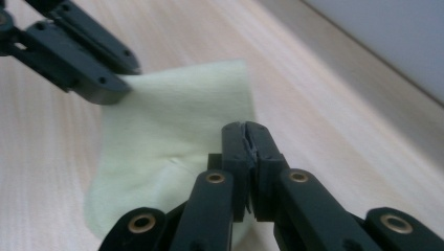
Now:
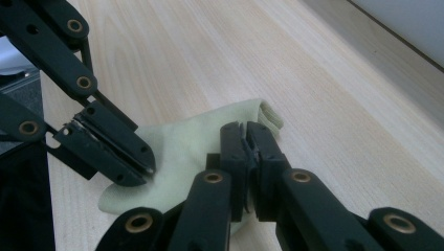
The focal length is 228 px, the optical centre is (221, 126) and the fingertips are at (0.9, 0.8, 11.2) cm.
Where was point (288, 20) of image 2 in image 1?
[261, 38]
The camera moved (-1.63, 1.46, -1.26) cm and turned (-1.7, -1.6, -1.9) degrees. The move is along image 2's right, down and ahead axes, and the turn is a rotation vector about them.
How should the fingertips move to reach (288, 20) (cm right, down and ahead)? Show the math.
In image 1: (261, 38)
Lens distortion: small
Corrected for the turn = (261, 38) rotated by (1.7, 1.6, 1.9) degrees = (271, 31)
Disparity in x = 271 - 288 = -17 px
Pixels from centre = 271 - 221 = 50 px
Depth = (focal length * move right - pixels from centre * move ahead) / disparity = (228 * (-1.63) - 50 * (-1.26)) / (-17) = (-371.64 - (-63)) / (-17) = -308.64 / (-17) = 18.2 cm
Right of the camera = (x - centre x) * depth / focal length = (288 - 221) * 18.2 / 228 = 5.3 cm
Down from the camera = (y - centre y) * depth / focal length = (20 - 126) * 18.2 / 228 = -8.5 cm
Offset = (right, down, depth) - fingertips = (5.3, -8.5, 18.2) - (0.9, 0.8, 11.2) = (4.4, -9.3, 7.0) cm
If I closed now, would that point be between the fingertips? no
